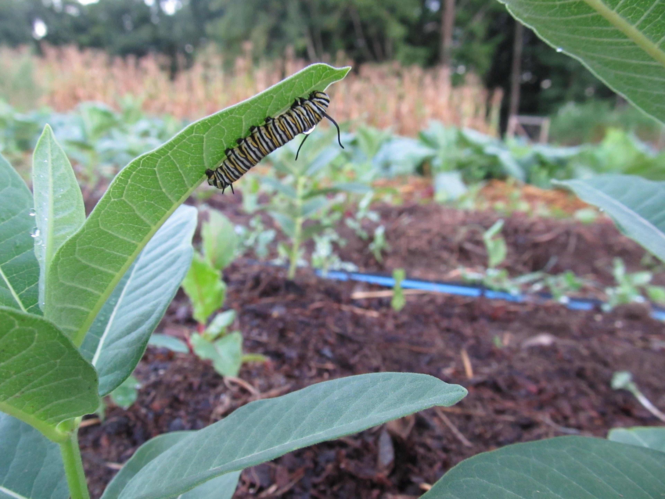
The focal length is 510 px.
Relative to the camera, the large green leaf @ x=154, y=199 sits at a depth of 15.1cm.
